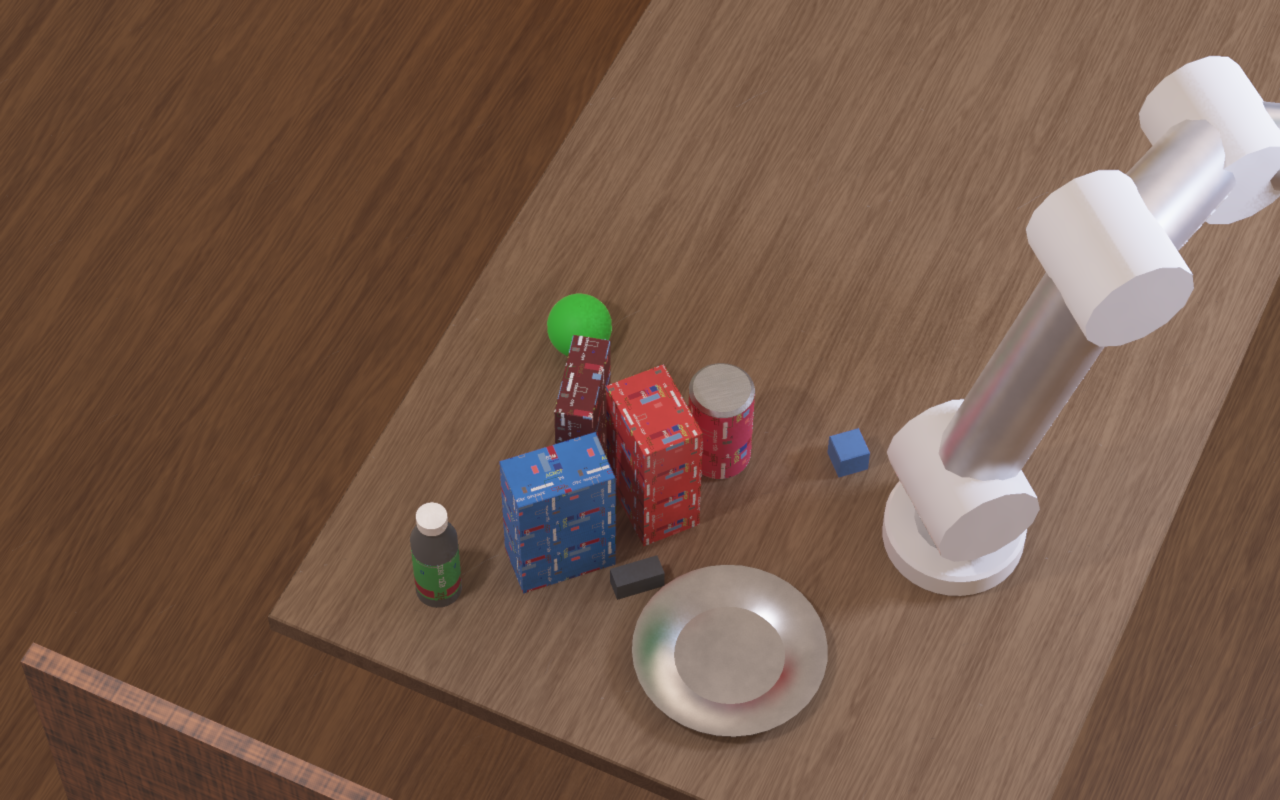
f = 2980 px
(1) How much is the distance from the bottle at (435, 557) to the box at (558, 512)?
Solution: 0.13 meters.
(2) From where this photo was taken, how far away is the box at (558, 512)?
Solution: 2.88 meters.
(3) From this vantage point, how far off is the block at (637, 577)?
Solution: 2.96 meters.
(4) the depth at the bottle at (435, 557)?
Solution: 2.89 meters.
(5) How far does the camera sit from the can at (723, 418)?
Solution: 2.96 meters.
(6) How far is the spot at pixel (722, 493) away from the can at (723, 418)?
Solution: 0.12 meters.
